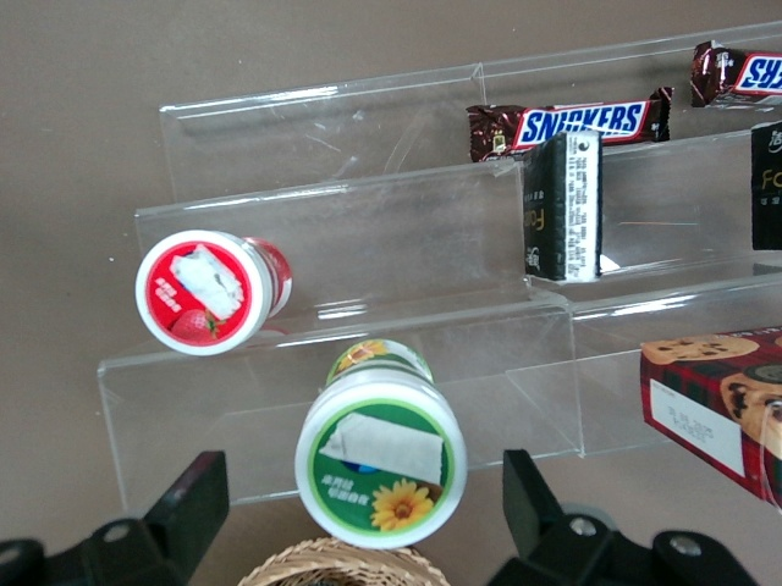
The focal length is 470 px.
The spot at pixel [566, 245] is six inches above the tabletop.
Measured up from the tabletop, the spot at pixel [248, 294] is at seven inches.
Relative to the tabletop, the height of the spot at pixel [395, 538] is nine inches.
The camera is fifteen inches above the tabletop.
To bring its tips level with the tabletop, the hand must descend nine inches.
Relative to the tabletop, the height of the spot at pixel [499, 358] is six inches.
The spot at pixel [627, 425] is six inches above the tabletop.
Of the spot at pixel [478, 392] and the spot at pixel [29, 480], the spot at pixel [29, 480] is lower.
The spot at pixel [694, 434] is eight inches above the tabletop.
